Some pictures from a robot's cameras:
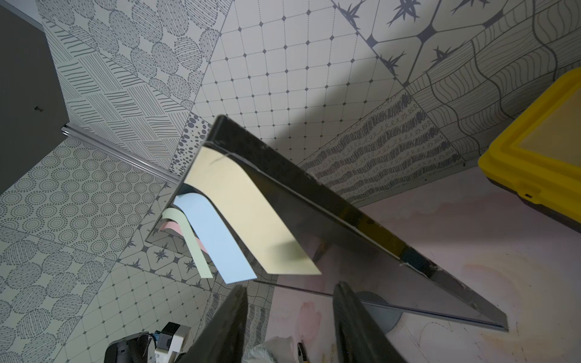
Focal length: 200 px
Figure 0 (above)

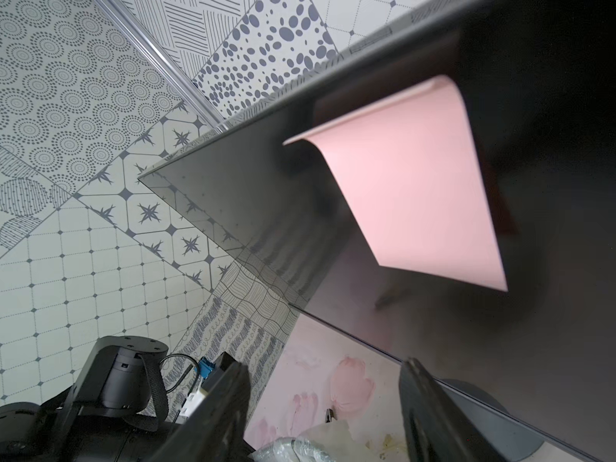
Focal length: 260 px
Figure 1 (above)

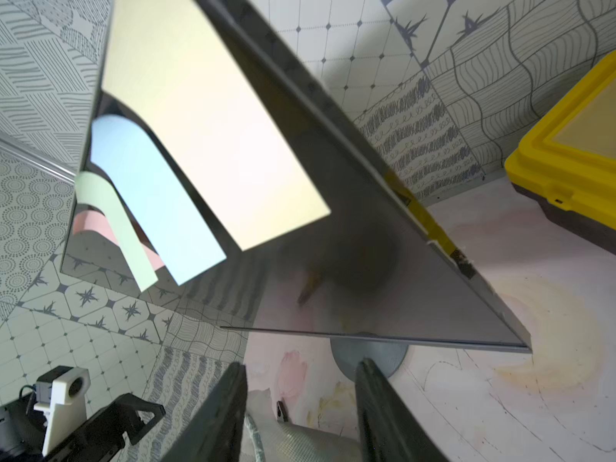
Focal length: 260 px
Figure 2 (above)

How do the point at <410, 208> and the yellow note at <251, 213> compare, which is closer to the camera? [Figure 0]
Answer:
The yellow note at <251, 213>.
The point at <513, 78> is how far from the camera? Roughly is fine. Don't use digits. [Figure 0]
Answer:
Fourteen inches.
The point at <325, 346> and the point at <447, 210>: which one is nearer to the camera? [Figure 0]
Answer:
The point at <447, 210>.
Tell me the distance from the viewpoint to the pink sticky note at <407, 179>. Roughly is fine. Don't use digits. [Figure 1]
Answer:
Three inches.
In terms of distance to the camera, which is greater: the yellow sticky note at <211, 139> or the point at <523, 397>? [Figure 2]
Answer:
The point at <523, 397>.
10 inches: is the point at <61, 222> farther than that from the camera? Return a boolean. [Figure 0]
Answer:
True
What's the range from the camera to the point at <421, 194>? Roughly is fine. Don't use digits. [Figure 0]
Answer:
Twenty-two inches.
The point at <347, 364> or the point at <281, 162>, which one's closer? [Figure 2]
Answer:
The point at <281, 162>.
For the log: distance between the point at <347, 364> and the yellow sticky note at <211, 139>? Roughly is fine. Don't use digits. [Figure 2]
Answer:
Twenty-three inches.
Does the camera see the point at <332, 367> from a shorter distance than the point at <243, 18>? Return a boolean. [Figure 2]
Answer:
False
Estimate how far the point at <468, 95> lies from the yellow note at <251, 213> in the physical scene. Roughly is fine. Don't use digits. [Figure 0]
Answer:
Nineteen inches.
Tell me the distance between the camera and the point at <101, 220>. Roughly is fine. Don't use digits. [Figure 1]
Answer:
Twenty-one inches.
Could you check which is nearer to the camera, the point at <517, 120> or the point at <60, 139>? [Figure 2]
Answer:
The point at <517, 120>.
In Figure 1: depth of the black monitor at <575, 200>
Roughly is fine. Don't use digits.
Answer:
Two inches.
